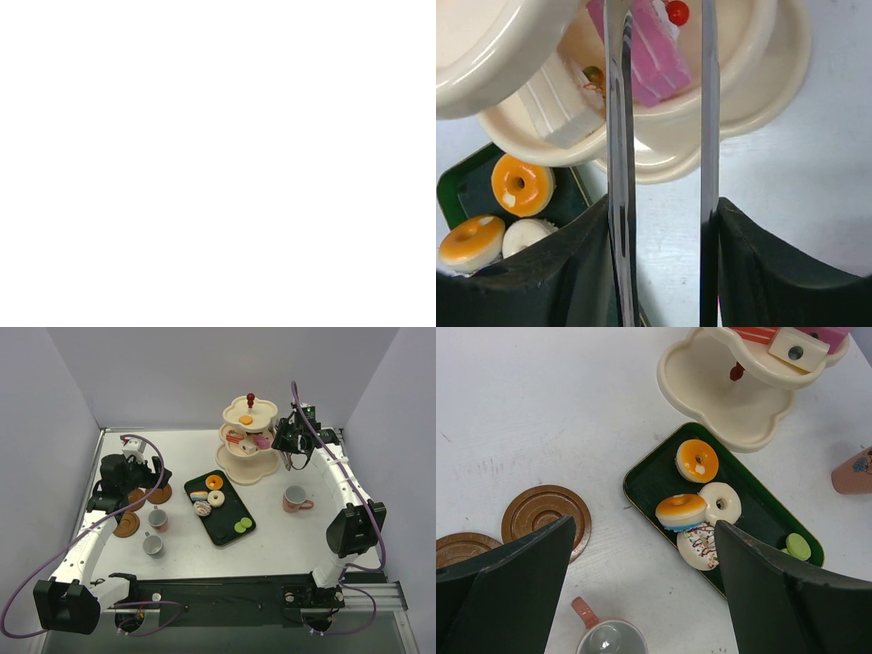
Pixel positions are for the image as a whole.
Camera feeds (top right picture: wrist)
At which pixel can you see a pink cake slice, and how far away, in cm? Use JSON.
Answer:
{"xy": [641, 48], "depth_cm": 19.2}

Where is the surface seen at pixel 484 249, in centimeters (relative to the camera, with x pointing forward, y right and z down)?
(39.1, -17.4, 8.9)

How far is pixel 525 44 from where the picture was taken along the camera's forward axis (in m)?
0.111

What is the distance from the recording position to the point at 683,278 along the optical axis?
377 mm

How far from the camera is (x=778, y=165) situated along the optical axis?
33.7 centimetres

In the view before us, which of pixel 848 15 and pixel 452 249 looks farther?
pixel 452 249

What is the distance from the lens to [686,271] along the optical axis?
0.375 meters

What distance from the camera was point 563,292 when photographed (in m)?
0.072

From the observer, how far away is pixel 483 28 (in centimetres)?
11.6

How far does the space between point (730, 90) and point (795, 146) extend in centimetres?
15.7

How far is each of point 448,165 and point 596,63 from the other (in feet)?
1.082

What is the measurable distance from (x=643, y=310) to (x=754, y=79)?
25.9 cm

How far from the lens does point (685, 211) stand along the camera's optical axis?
14.59 inches

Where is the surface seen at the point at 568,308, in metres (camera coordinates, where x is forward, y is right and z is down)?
(0.074, -0.017, 0.029)

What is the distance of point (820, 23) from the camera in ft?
1.032

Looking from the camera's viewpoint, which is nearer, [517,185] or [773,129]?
[773,129]

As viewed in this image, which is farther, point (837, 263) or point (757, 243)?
point (837, 263)

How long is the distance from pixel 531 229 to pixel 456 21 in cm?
29.9
